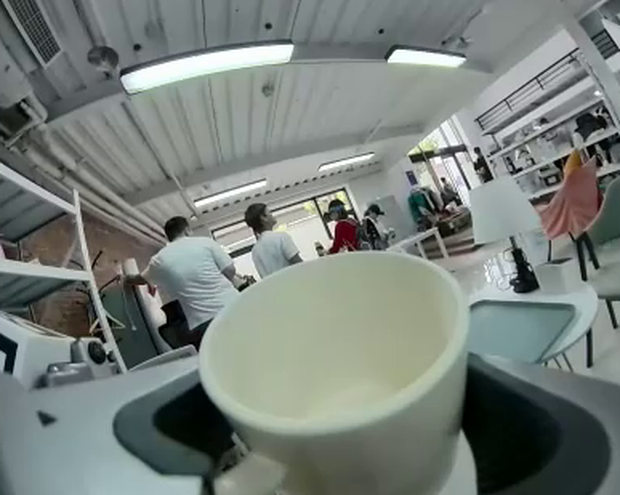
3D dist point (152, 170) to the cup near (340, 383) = 363 centimeters
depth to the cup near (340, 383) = 12 centimeters
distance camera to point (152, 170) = 289 centimeters
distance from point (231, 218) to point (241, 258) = 79 centimeters
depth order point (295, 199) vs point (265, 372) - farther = point (295, 199)
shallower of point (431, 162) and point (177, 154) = point (177, 154)
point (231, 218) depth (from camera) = 459 centimeters
